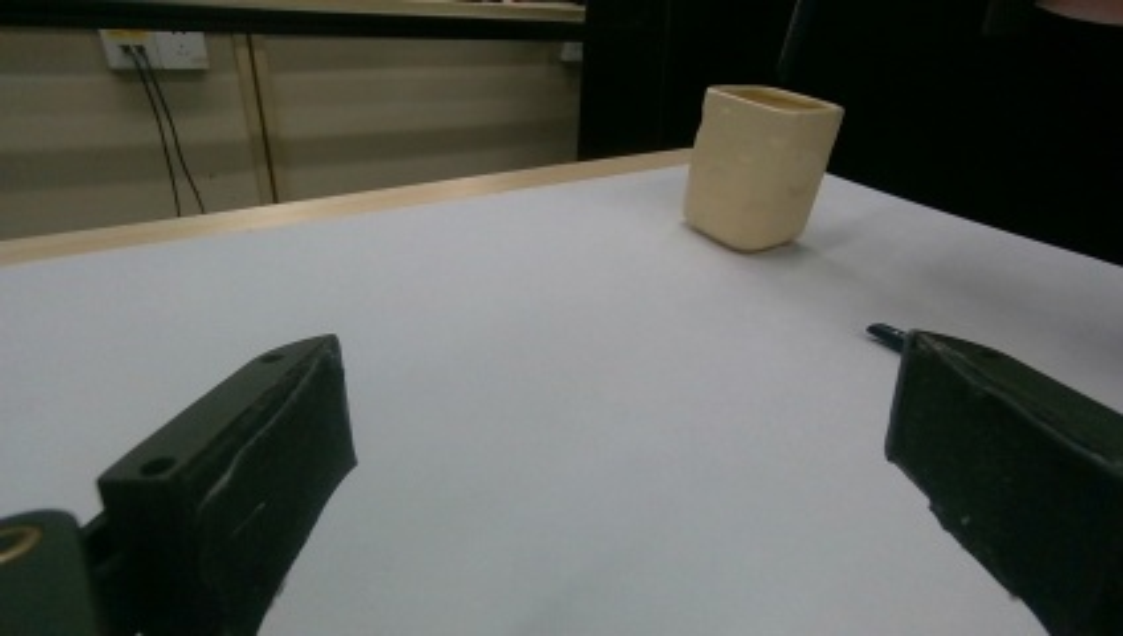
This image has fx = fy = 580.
- How far should the jaws open to grab the cup? Use meters. Digits only.
= 0.098
